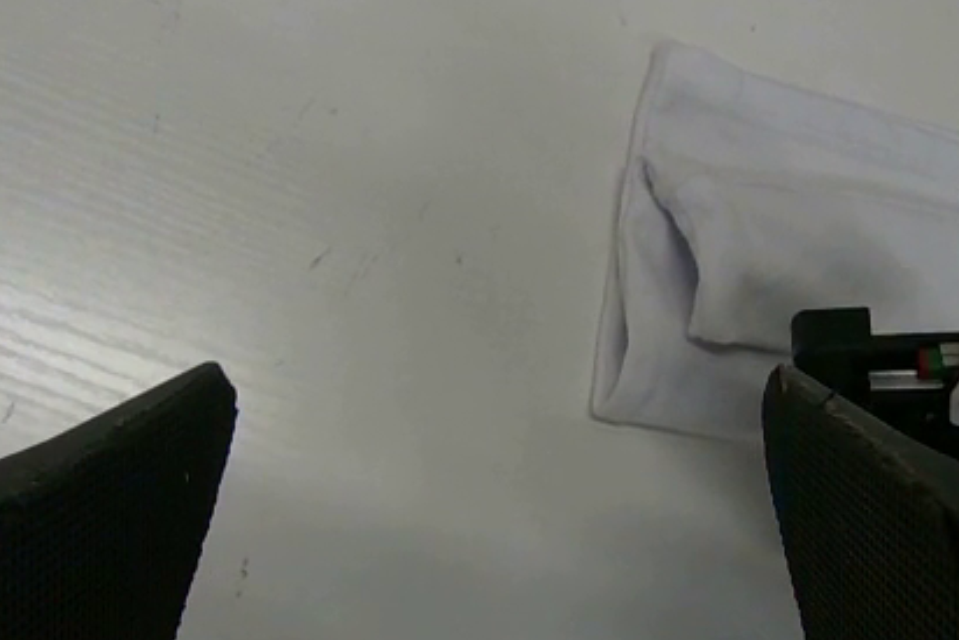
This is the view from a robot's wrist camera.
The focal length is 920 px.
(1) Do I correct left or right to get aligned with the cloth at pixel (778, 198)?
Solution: right
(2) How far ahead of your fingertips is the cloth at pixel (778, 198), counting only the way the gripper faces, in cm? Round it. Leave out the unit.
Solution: 19
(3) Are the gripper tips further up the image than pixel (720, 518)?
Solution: yes
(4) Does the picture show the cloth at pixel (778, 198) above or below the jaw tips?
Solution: above
